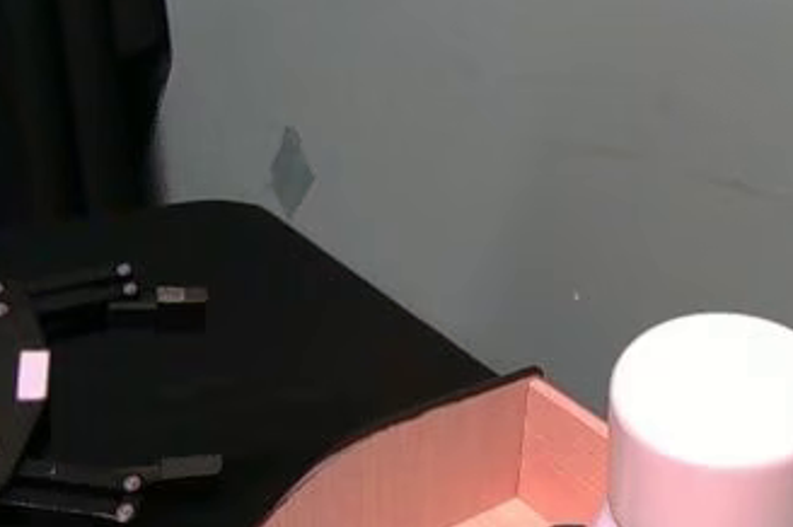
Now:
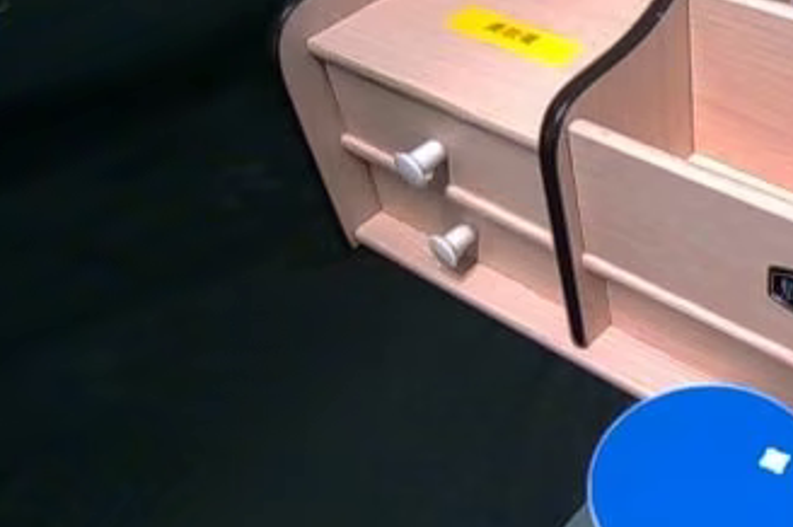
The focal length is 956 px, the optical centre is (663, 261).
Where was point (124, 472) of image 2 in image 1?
out of view
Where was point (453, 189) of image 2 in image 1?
out of view
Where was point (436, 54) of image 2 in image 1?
out of view
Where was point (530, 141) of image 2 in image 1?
out of view
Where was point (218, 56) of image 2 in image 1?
out of view
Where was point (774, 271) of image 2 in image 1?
out of view
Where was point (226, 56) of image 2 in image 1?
out of view
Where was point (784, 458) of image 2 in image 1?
out of view
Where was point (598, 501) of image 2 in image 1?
out of view
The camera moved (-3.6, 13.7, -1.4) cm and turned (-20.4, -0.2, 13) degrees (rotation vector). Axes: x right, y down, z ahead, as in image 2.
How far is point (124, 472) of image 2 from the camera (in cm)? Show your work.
Match in image 1: out of view, so can't triangulate
Depth ≈ 28.5 cm
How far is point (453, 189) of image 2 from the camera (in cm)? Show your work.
Match in image 1: out of view, so can't triangulate
Depth ≈ 30.4 cm
